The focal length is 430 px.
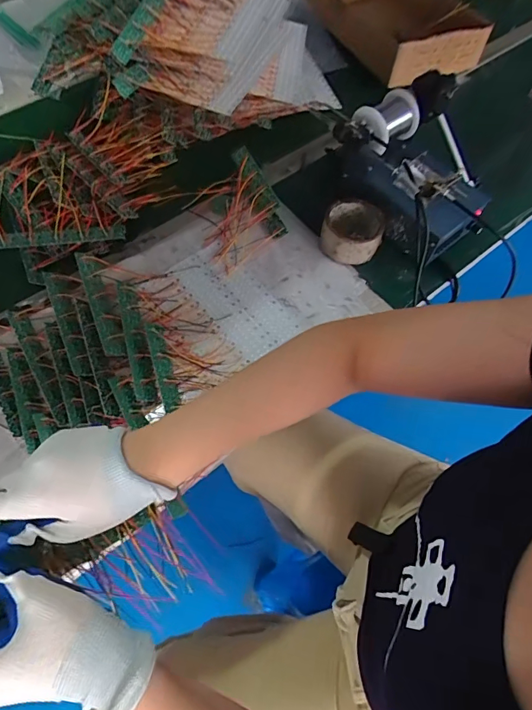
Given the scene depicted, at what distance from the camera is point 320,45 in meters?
0.874

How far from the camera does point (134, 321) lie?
567mm

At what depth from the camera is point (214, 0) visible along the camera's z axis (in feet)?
2.209

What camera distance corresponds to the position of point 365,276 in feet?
2.051

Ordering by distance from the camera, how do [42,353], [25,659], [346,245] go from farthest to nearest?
[346,245]
[42,353]
[25,659]

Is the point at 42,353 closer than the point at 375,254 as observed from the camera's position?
Yes

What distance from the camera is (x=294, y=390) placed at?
423mm

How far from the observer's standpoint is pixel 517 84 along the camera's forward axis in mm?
938

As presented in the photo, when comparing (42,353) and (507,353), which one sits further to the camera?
(42,353)

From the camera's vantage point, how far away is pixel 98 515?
1.055 feet

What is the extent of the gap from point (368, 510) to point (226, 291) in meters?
0.369

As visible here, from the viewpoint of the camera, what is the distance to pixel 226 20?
664 mm

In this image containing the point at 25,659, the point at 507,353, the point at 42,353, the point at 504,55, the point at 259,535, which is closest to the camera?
the point at 25,659

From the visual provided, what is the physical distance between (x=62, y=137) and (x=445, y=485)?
0.745 m

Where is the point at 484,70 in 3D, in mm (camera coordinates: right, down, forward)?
(456, -595, 908)

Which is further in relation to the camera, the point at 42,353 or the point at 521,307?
the point at 42,353

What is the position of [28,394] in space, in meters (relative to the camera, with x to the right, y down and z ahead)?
(-0.282, 0.047, 0.514)

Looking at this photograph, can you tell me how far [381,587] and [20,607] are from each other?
0.323m

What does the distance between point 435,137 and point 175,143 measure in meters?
0.406

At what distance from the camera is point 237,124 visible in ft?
2.434

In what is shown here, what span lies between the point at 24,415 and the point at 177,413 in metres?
0.229

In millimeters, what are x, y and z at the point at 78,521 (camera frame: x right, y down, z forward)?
(-136, 121, 315)

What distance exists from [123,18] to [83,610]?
0.770m
